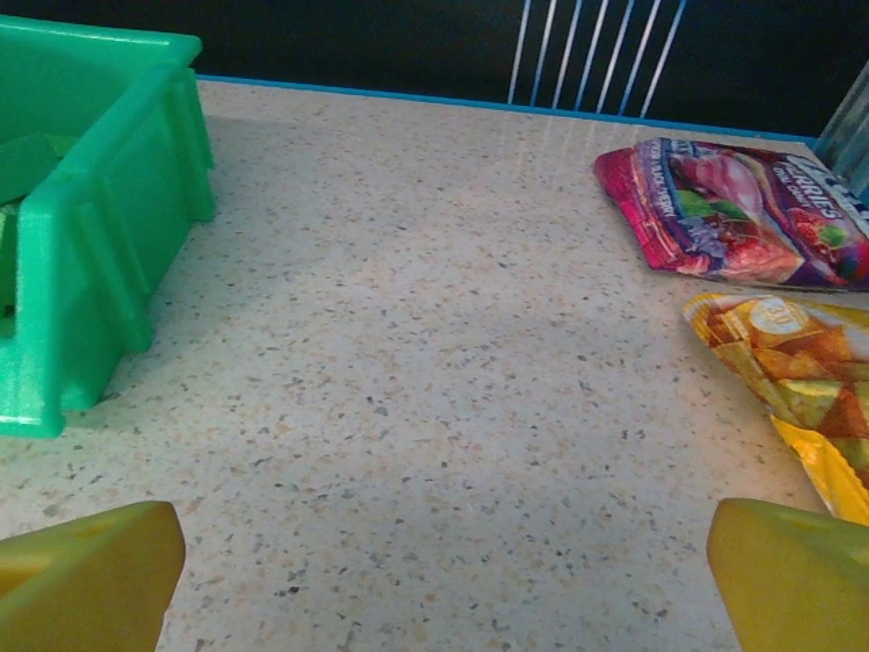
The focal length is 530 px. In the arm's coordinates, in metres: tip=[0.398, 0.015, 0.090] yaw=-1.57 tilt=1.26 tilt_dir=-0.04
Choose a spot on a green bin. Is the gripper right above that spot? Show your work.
Green bin: pixel (110, 204)
Spot straight below the gripper: below the image
Offset right in the image ~ -0.106 m
Offset up in the image ~ 0.109 m
Image right, in the arm's axes = (cos(yaw), sin(yaw)) = (cos(-1.57), sin(-1.57)) = (0.001, -1.000)
Image up, in the arm's axes = (-sin(yaw), cos(yaw)) = (1.000, 0.001)
Move = offset right * image right + offset up * image up = -0.106 * (0.001, -1.000) + 0.109 * (1.000, 0.001) = (0.109, 0.106) m
Goal = tip + move = (0.398, 0.015) + (0.109, 0.106) = (0.507, 0.121) m
Distance to move = sqrt(0.109**2 + 0.106**2) = 0.152 m
Lined up (within 0.02 m)? 0.152 >= 0.02, so no
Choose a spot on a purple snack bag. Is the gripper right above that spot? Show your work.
Purple snack bag: pixel (740, 204)
Spot straight below the gripper: below the image
Offset right in the image ~ 0.163 m
Offset up in the image ~ 0.202 m
Image right, in the arm's axes = (cos(yaw), sin(yaw)) = (cos(-1.57), sin(-1.57)) = (0.001, -1.000)
Image up, in the arm's axes = (-sin(yaw), cos(yaw)) = (1.000, 0.001)
Move = offset right * image right + offset up * image up = 0.163 * (0.001, -1.000) + 0.202 * (1.000, 0.001) = (0.202, -0.163) m
Goal = tip + move = (0.398, 0.015) + (0.202, -0.163) = (0.600, -0.148) m
Distance to move = sqrt(0.202**2 + (-0.163)**2) = 0.260 m
Lined up (within 0.02 m)? 0.260 >= 0.02, so no
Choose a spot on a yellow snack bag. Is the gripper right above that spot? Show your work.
Yellow snack bag: pixel (788, 368)
Spot straight below the gripper: below the image
Offset right in the image ~ 0.139 m
Offset up in the image ~ 0.092 m
Image right, in the arm's axes = (cos(yaw), sin(yaw)) = (cos(-1.57), sin(-1.57)) = (0.001, -1.000)
Image up, in the arm's axes = (-sin(yaw), cos(yaw)) = (1.000, 0.001)
Move = offset right * image right + offset up * image up = 0.139 * (0.001, -1.000) + 0.092 * (1.000, 0.001) = (0.092, -0.139) m
Goal = tip + move = (0.398, 0.015) + (0.092, -0.139) = (0.490, -0.124) m
Distance to move = sqrt(0.092**2 + (-0.139)**2) = 0.167 m
Lined up (within 0.02 m)? 0.167 >= 0.02, so no
